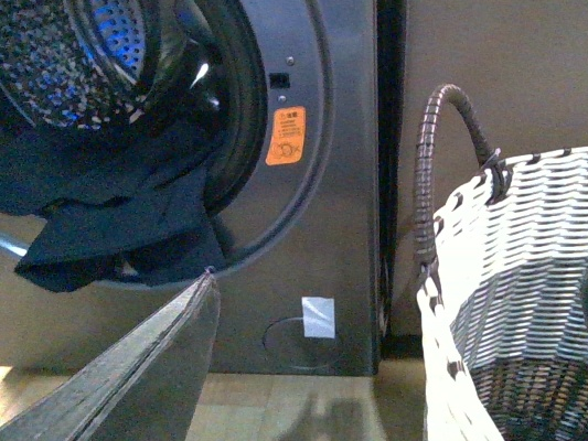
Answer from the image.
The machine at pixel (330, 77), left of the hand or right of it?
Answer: left
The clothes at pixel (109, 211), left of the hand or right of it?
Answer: left
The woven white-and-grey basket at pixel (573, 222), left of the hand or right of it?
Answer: right
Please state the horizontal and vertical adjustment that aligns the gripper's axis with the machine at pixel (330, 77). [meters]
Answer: 0.027 m to the left and 0.035 m down
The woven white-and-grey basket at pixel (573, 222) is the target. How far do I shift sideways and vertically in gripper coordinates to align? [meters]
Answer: 0.170 m to the right and 0.137 m down
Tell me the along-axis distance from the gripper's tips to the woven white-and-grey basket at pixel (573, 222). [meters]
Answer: 0.217 m
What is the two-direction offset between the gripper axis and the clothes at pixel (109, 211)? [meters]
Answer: 0.262 m to the left and 0.183 m down
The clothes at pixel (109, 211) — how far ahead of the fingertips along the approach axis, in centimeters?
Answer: 30.0 cm
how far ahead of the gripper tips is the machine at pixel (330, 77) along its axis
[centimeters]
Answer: 27.3 cm
